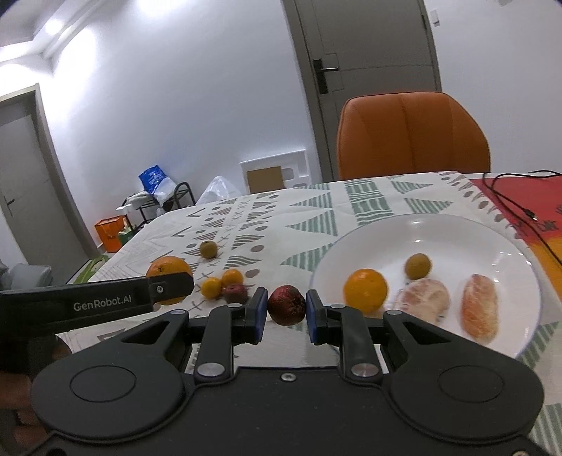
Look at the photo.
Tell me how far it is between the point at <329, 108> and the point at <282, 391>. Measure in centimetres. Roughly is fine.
About 166 cm apart.
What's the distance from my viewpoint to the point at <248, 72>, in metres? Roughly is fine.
I'd say 1.43 m.
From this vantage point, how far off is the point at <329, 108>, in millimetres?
The point at <329, 108> sits about 1481 mm away.
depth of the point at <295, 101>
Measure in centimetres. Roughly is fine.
149 cm from the camera.
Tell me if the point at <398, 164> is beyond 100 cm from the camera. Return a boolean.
False
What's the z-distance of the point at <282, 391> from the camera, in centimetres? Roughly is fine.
The camera is 5 cm from the point at <282, 391>.
